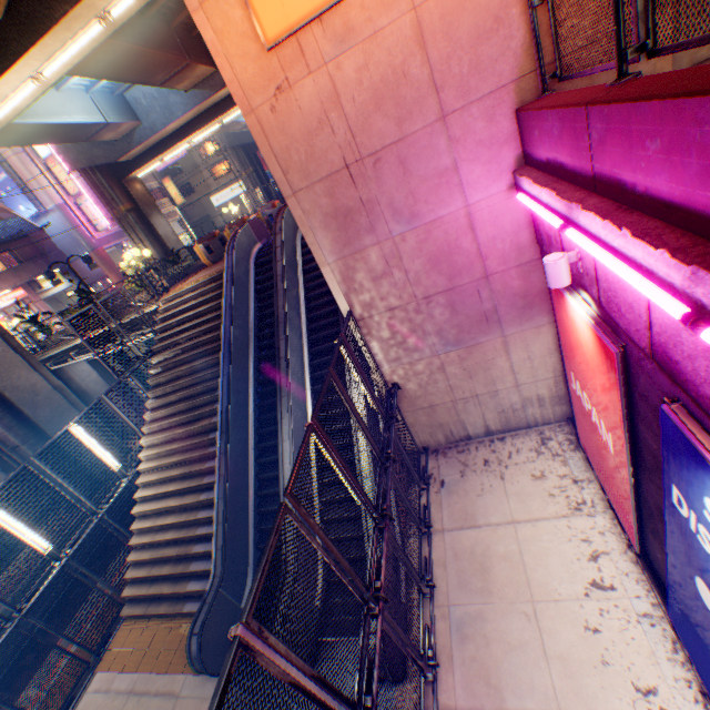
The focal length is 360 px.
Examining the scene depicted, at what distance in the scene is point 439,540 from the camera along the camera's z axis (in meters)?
7.96

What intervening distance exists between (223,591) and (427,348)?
23.6 ft

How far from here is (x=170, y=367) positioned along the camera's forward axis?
12.6 meters

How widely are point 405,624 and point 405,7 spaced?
1039 centimetres

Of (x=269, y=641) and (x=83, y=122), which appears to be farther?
(x=83, y=122)

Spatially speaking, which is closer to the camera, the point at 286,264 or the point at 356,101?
the point at 356,101

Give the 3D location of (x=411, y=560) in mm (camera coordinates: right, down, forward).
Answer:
(1137, 4178, 7207)

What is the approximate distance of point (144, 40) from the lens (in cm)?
1336

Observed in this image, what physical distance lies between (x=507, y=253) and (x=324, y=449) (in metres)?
5.19

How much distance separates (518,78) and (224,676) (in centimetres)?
824

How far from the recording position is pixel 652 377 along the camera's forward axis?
145 inches

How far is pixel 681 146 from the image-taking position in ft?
7.51

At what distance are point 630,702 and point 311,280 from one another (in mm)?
11393

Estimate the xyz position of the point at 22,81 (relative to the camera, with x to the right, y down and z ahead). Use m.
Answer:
(-8.12, -6.69, 8.68)

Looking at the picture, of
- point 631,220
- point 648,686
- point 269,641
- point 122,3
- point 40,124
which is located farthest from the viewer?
point 40,124

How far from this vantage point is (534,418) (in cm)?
919

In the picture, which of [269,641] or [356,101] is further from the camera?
[356,101]

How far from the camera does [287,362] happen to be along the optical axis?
947 centimetres

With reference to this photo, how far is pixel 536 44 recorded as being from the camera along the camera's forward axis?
522 cm

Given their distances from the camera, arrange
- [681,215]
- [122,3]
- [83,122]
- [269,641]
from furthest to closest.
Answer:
[83,122] > [122,3] > [269,641] > [681,215]

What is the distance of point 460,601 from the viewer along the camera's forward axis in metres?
6.83

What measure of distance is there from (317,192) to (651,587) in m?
8.95

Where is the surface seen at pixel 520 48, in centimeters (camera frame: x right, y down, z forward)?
(252, -466, 539)
